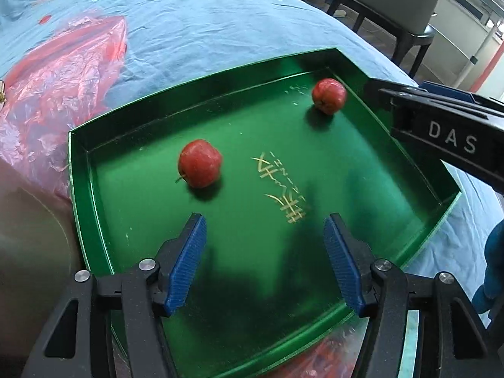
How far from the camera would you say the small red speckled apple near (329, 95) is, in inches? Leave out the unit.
8.2
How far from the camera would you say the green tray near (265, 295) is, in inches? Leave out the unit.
5.5
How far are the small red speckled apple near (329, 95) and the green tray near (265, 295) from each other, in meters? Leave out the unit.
0.178
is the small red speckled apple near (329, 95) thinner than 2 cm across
nope
